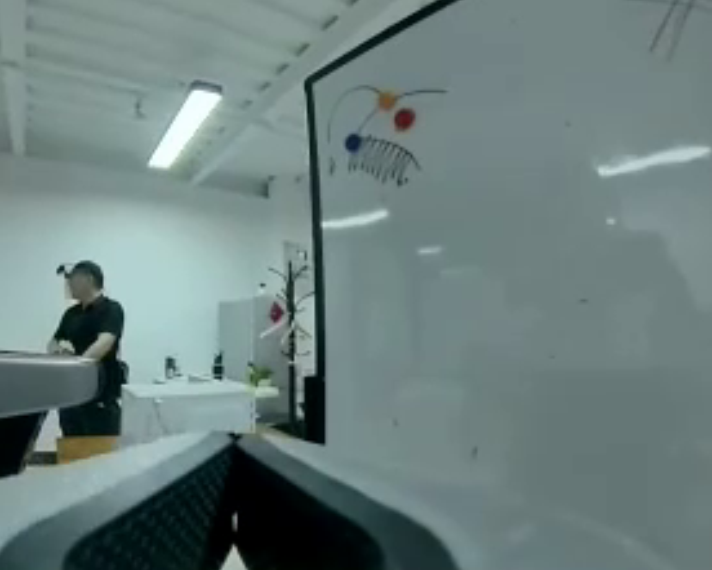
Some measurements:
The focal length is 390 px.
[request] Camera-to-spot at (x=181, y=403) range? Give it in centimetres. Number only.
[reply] 120
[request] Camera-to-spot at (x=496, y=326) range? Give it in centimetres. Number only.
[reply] 50
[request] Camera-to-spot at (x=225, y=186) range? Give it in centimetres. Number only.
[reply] 386
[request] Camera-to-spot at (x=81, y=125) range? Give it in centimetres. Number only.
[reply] 254
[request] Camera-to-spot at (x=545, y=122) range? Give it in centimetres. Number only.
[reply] 47
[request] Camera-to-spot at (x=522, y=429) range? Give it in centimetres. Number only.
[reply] 47
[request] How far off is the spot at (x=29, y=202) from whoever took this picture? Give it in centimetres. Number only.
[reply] 257
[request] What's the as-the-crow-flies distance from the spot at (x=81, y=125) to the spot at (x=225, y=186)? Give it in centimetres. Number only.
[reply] 163
